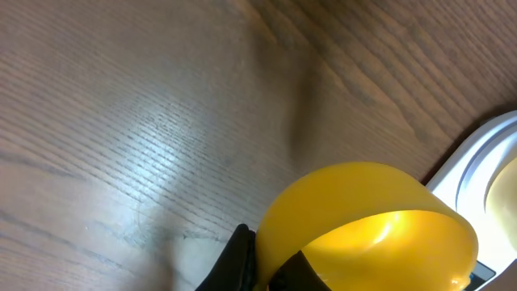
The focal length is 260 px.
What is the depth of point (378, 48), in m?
0.222
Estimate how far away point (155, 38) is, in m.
0.198
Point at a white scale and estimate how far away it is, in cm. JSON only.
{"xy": [460, 183], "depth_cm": 24.5}
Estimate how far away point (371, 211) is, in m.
0.070
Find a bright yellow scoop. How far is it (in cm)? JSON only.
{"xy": [381, 238], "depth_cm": 11.3}
